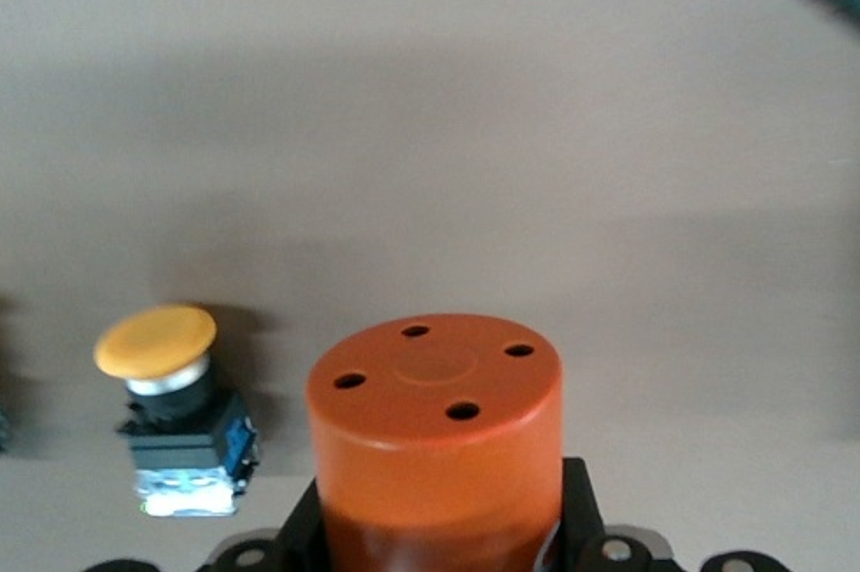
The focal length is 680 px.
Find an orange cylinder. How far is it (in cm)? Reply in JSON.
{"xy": [435, 411], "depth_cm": 11.2}
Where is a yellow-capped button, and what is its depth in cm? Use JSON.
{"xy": [163, 338], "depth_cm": 23.6}
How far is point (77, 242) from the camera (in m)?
0.246
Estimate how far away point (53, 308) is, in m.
0.257
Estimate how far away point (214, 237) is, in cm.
24.5
